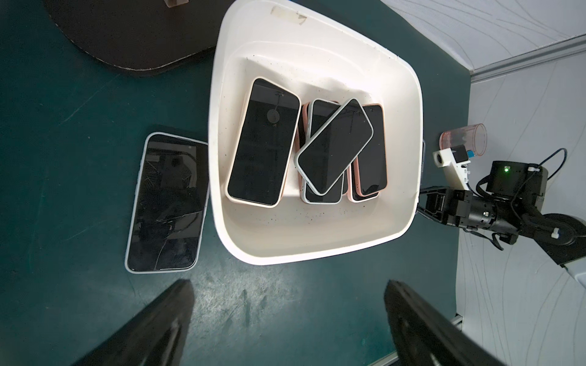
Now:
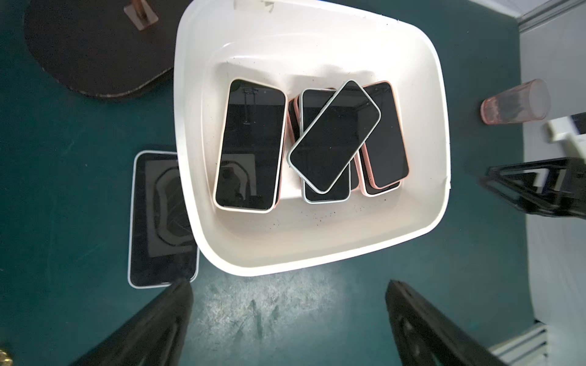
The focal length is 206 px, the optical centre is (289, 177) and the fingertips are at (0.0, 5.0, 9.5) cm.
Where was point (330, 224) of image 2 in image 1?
[319, 224]
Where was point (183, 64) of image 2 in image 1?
[222, 57]
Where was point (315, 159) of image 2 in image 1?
[317, 163]
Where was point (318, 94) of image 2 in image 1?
[325, 105]
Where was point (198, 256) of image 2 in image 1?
[200, 244]
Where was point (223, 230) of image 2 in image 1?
[229, 220]
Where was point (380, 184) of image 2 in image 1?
[364, 192]
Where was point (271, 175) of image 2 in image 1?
[277, 173]
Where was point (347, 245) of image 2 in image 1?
[334, 244]
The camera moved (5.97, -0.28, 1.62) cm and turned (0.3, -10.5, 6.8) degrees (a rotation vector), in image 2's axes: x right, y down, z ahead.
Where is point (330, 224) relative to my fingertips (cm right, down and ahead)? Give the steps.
Same point in image 1: (319, 224)
Lens distortion: small
Corrected for the turn = (319, 224) rotated by (-0.3, 10.5, -6.8) degrees = (365, 221)
Disparity in x = 365 - 330 = 35 px
Pixels from centre = 365 - 289 = 76 px
Depth = (focal length · move right - pixels from centre · move ahead) / disparity = (206 · 5.97 - 76 · 1.62) / 35 = (1229.82 - 123.12) / 35 = 1106.7 / 35 = 31.6 cm
Right of the camera ≈ 6.3 cm
Down from the camera ≈ 6.9 cm
Offset = (right, down, depth) - fingertips = (6.3, 6.9, 31.6) - (0.0, 5.0, 9.5) = (6.3, 1.9, 22.1) cm
Would the fingertips close on that exact spot? no
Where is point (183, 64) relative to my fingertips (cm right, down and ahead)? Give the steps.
Same point in image 1: (222, 57)
Lens distortion: small
Corrected for the turn = (222, 57) rotated by (-0.3, 10.5, -6.8) degrees = (249, 70)
Disparity in x = 249 - 183 = 66 px
Pixels from centre = 249 - 289 = -40 px
Depth = (focal length · move right - pixels from centre · move ahead) / disparity = (206 · 5.97 - (-40) · 1.62) / 66 = (1229.82 - (-64.8)) / 66 = 1294.62 / 66 = 19.6 cm
Right of the camera ≈ -10.2 cm
Down from the camera ≈ -10.1 cm
Offset = (right, down, depth) - fingertips = (-10.2, -10.1, 19.6) - (0.0, 5.0, 9.5) = (-10.2, -15.1, 10.1) cm
Would the fingertips close on that exact spot? no
